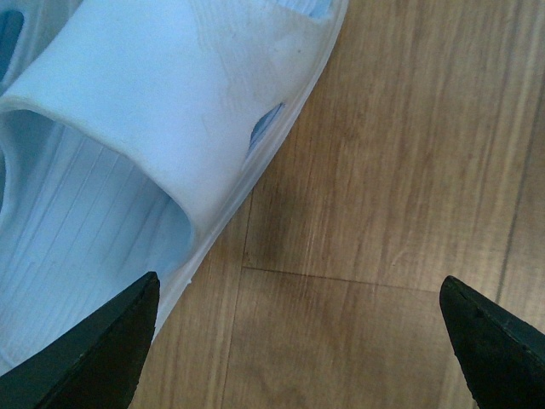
Point (26,267) is further than the slide seen at (153,110) by how much?
Roughly 5.5 cm.
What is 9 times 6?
54
What is the distance between point (109,377) and the slide seen at (153,110), measured point to point?
Roughly 7.4 cm.
Could you estimate how far point (286,318) is from the camera?
Roughly 19.0 cm.
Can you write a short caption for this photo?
Gripper reaching toward footwear on the floor
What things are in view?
A pale blue slipper, wood-look flooring, two black gripper fingers
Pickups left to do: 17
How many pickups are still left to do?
There are 17 pickups left to do.
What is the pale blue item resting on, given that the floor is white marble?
The floor isn't marble; it's brown and wood-look.
